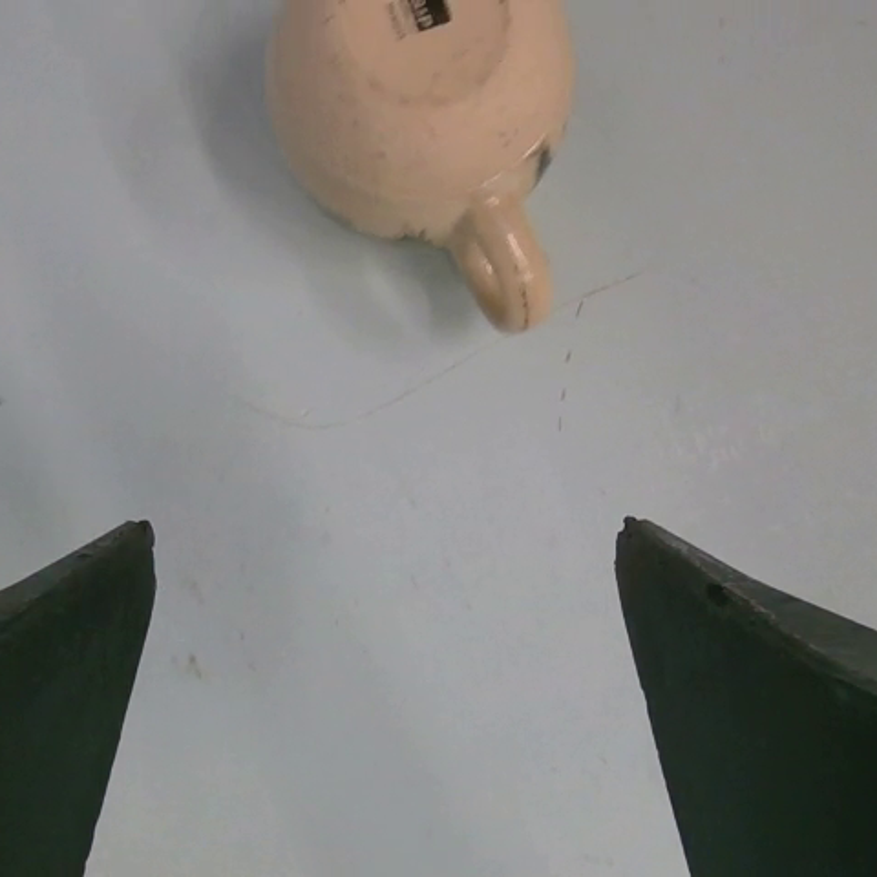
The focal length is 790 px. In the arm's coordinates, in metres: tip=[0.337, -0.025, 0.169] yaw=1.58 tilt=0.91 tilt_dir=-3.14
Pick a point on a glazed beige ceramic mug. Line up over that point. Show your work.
Glazed beige ceramic mug: pixel (419, 86)
Going straight down, the gripper lands at: (391, 503)
Error right in the image ≈ 0.010 m
Error up in the image ≈ 0.122 m
Image right, in the arm's axes = (cos(yaw), sin(yaw)) = (cos(1.58), sin(1.58)) = (-0.009, 1.000)
Image up, in the arm's axes = (-sin(yaw), cos(yaw)) = (-1.000, -0.009)
Move = error right · image right + error up · image up = 0.010 · (-0.009, 1.000) + 0.122 · (-1.000, -0.009) = (-0.122, 0.009) m
Target = tip + move = (0.337, -0.025) + (-0.122, 0.009) = (0.215, -0.016) m
Distance to move = √((-0.122)² + 0.009²) = 0.122 m
Lined up to begin with (within 0.02 m)? 0.122 ≥ 0.02, so no
